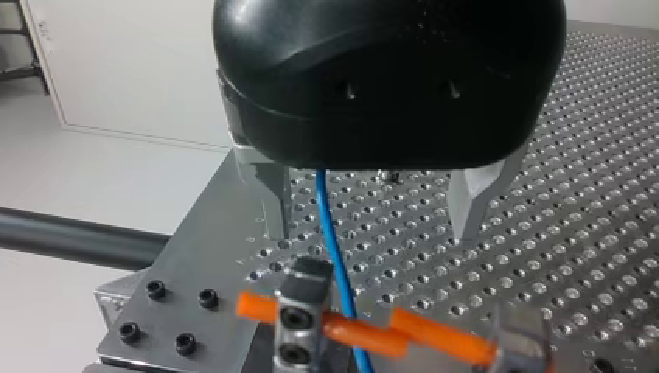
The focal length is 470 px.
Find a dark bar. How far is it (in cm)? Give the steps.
Pixel: (34, 233)
Edges: (78, 260), (84, 223)
Span in the image = sqrt((84 - 78)^2 + (260 - 223)^2) = 37 px
Real span: about 2.7 cm
Depth = focal length * real span / span in the image = 470 * 2.7 / 37 = 34.3 cm
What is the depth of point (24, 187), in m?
1.405
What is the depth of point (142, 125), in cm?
159.2
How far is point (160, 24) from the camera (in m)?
1.357
